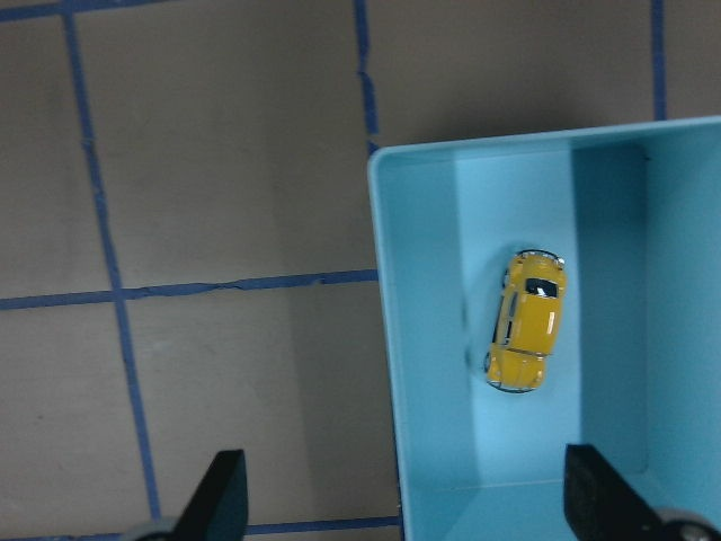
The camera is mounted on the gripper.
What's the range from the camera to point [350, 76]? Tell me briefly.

The camera sees point [350, 76] at a depth of 17 in.

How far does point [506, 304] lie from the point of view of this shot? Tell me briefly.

From the viewpoint of this photo, point [506, 304] is 17 in away.

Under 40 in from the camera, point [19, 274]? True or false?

true

